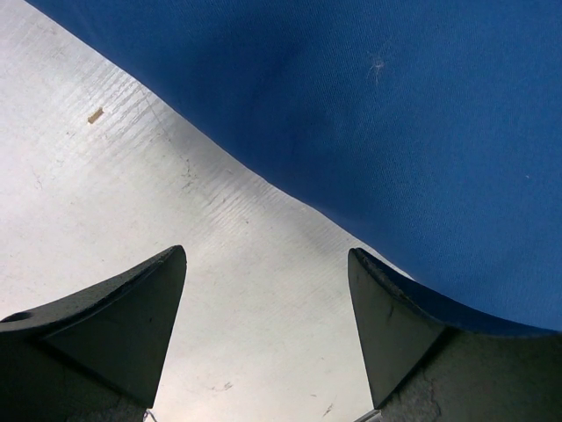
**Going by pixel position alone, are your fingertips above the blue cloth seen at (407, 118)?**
No.

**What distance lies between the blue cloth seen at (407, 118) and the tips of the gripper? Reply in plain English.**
Distance from the fingertips to the blue cloth: 0.090 m.

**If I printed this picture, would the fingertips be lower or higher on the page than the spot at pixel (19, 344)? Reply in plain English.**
In the picture, the fingertips appear higher than the spot at pixel (19, 344).

